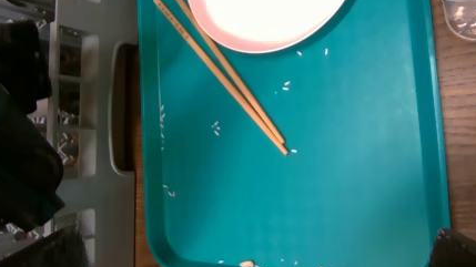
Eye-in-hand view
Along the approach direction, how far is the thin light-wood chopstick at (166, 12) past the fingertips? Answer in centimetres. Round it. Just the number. 35
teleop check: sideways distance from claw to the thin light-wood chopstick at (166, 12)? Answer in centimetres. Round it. 10 to the left
